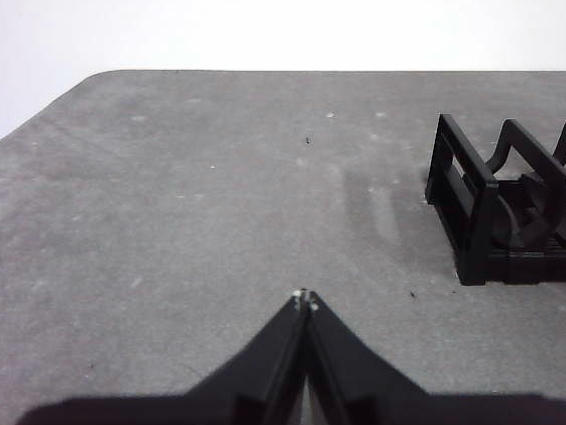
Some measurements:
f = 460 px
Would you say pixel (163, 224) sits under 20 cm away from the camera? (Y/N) N
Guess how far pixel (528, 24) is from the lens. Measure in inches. around 27.7 in
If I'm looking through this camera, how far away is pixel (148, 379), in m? around 0.251 m
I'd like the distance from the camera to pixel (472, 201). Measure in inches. around 12.5 in
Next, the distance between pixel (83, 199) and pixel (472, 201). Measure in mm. around 321 mm
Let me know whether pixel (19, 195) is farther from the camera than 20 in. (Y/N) N
